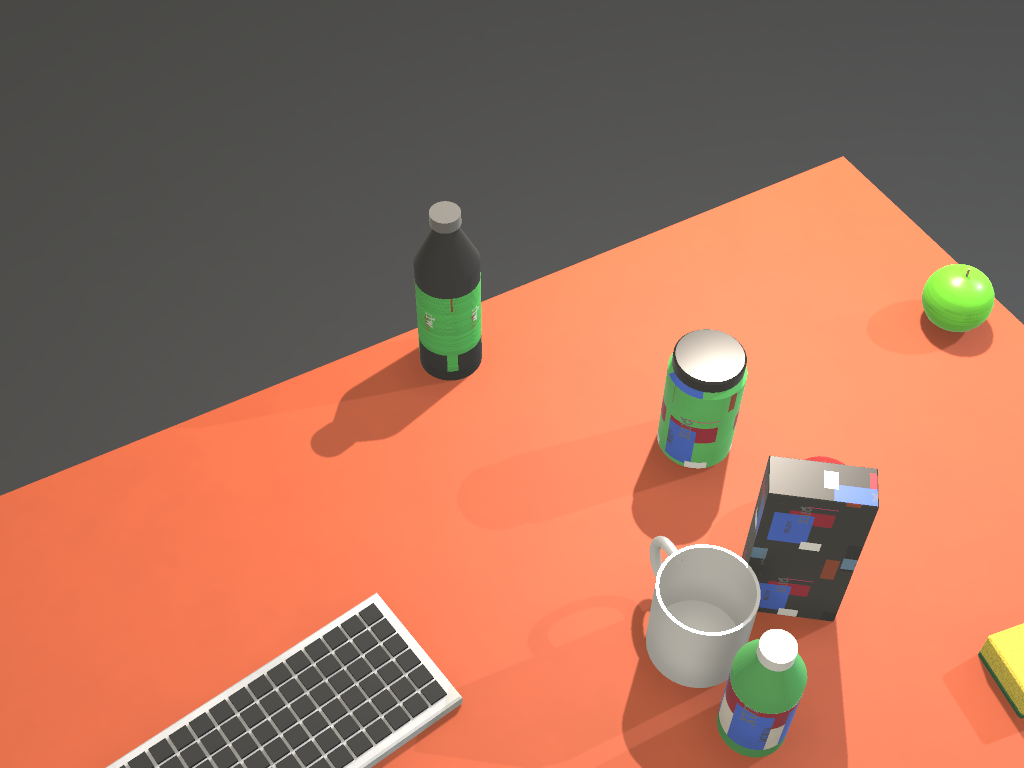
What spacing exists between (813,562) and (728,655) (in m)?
0.11

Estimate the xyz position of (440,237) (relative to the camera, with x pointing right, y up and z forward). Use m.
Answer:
(-0.067, 0.137, 1.236)

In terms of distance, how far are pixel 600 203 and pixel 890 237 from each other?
106.1 cm

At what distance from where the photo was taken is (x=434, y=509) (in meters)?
1.27

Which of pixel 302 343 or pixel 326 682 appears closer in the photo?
pixel 326 682

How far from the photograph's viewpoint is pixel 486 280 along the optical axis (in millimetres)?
2389

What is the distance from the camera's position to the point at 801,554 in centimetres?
111.7

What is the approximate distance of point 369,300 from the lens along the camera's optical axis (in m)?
2.36

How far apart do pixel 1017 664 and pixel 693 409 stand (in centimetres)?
35.4

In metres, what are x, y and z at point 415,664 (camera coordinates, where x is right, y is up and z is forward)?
(-0.084, -0.243, 1.145)

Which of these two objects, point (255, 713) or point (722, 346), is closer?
point (255, 713)

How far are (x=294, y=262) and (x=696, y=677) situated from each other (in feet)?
4.83

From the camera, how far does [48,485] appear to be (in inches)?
50.42

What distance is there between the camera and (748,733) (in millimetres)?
1081

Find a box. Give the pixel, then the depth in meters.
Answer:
(809, 534), 1.093 meters

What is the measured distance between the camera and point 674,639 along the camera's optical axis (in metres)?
1.10

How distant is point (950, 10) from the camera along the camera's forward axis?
292.0cm

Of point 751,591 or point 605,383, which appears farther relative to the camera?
point 605,383
